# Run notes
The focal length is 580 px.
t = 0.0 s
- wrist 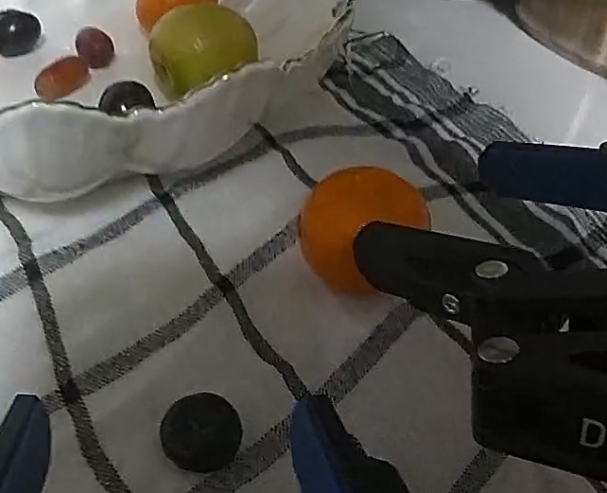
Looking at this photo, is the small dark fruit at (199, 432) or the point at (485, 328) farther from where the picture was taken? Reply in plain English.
Comparing the small dark fruit at (199, 432) with the point at (485, 328), the object at greater depth is the small dark fruit at (199, 432).
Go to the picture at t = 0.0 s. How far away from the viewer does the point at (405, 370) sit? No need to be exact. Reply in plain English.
The camera is separated from the point at (405, 370) by 0.19 metres.
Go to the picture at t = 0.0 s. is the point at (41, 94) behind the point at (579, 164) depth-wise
yes
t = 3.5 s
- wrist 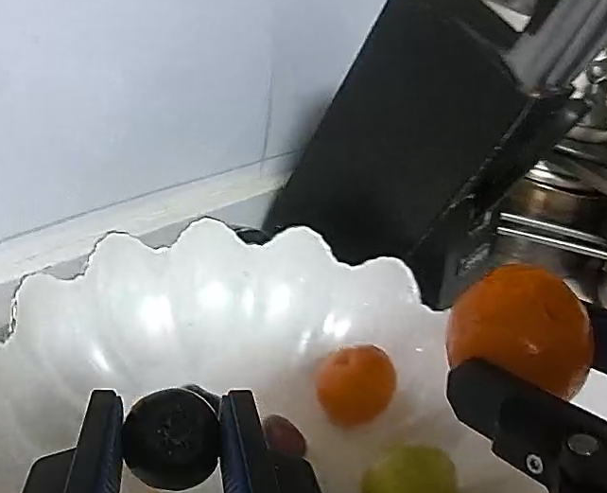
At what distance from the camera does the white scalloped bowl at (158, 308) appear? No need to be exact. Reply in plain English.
The white scalloped bowl at (158, 308) lies at roughly 0.34 metres from the camera.
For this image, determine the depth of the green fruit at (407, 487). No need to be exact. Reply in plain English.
The distance between the lens and the green fruit at (407, 487) is 0.25 metres.
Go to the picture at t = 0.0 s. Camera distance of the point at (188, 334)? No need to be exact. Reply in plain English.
The picture puts the point at (188, 334) at a depth of 0.18 metres.
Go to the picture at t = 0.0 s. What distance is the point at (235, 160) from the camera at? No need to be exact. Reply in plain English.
Relative to the camera, the point at (235, 160) sits at a depth of 0.25 metres.
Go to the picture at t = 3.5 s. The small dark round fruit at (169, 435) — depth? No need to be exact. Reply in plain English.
The distance between the lens and the small dark round fruit at (169, 435) is 0.11 metres.
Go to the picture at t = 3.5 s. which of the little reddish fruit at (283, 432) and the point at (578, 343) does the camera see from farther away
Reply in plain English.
Between the little reddish fruit at (283, 432) and the point at (578, 343), the one lying at greater depth is the little reddish fruit at (283, 432).
